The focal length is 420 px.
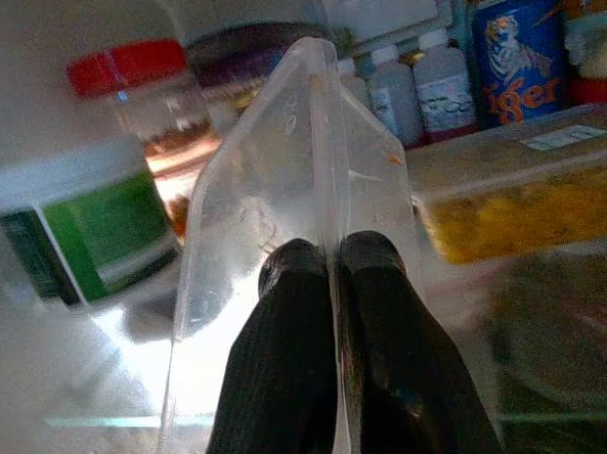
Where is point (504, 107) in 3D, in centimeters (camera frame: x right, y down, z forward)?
(16.6, -9.9, 34.2)

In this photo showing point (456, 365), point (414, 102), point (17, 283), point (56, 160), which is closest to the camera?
point (456, 365)

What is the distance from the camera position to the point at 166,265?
240mm

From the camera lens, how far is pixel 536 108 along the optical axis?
1.084 feet

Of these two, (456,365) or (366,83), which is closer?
(456,365)

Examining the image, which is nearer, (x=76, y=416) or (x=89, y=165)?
(x=89, y=165)

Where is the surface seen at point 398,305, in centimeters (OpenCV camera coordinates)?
(1.5, 1.3, 6.7)

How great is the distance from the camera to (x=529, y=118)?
33.4cm

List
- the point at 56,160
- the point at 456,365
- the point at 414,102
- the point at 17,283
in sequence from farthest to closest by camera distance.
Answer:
the point at 414,102 → the point at 17,283 → the point at 56,160 → the point at 456,365

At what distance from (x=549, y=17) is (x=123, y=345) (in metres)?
0.400

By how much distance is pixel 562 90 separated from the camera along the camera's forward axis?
1.067 feet

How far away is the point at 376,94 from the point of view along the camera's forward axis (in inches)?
14.64

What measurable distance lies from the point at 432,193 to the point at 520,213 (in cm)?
5.3

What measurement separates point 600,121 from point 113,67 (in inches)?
13.10

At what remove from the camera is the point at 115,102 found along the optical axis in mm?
310

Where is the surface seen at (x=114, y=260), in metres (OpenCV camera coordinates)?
(-0.101, 0.018, 0.218)

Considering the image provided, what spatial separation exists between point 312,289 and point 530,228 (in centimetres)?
22.8

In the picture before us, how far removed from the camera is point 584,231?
24.8 cm

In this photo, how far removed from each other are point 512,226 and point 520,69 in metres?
0.148

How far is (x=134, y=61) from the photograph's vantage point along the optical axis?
0.285m

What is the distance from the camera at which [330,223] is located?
0.315 ft

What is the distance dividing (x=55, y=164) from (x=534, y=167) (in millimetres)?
260
